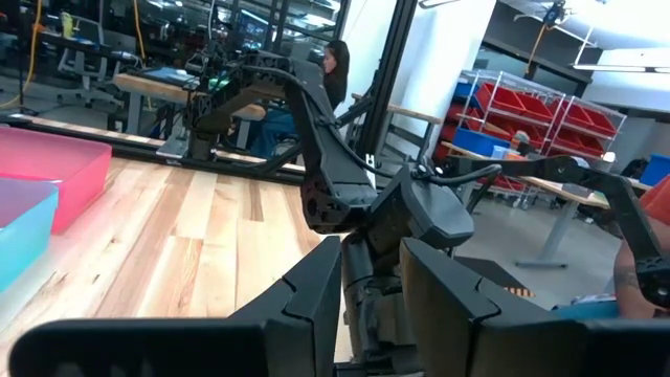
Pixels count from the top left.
(1) What depth does the camera see point <531, 109> at? Answer in a sentence.
Solution: The camera sees point <531, 109> at a depth of 4.1m.
(2) At what distance from the camera does point <246, 42> appear? Answer in a sentence.
Solution: In this image, the depth of point <246, 42> is roughly 3.1m.
(3) Give me the range from the camera to point <558, 79>. Answer in a sentence.
Solution: The picture puts point <558, 79> at a depth of 4.7m.
(4) Tell me the distance between point <581, 123> and point <531, 109>. Answer in a sentence.
Solution: Going straight from point <581, 123> to point <531, 109> covers 0.7m.
(5) What's the depth of point <544, 59> in this frame? Answer in a sentence.
Solution: Seen from the camera, point <544, 59> lies at a depth of 4.6m.
